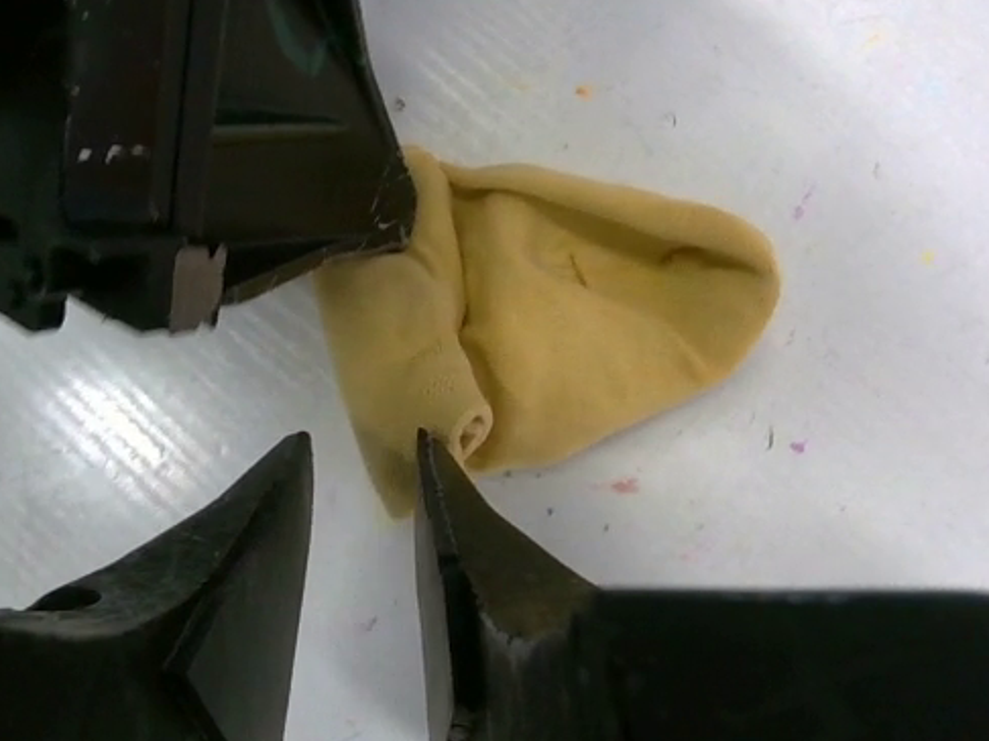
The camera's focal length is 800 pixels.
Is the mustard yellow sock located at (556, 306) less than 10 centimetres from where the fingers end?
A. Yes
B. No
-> A
